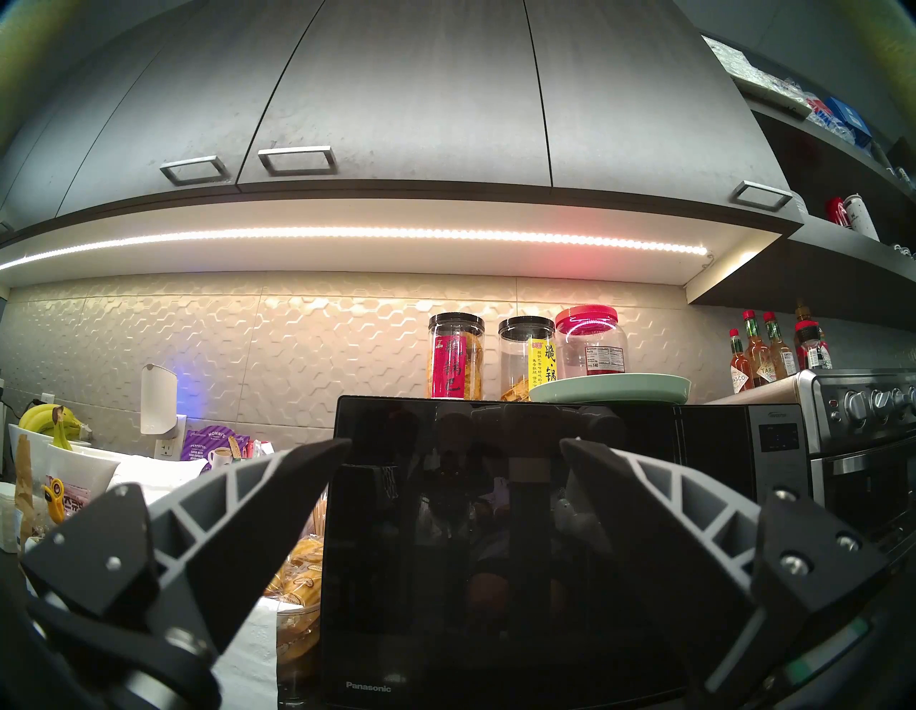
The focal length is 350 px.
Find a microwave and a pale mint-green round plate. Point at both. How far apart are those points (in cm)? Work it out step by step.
Microwave: pixel (462, 597), depth ≈ 28.1 cm
Pale mint-green round plate: pixel (628, 385), depth ≈ 31.8 cm
Difference in the image plane ≈ 23.8 cm
Depth difference = 31.8 - 28.1 = 3.7 cm
Total distance = sqrt(difference in the image plane^2 + depth difference^2) = sqrt(23.8^2 + 3.7^2) = 24.1 cm
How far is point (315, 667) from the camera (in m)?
0.287
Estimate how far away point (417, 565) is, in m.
0.287
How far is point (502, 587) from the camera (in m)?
0.284
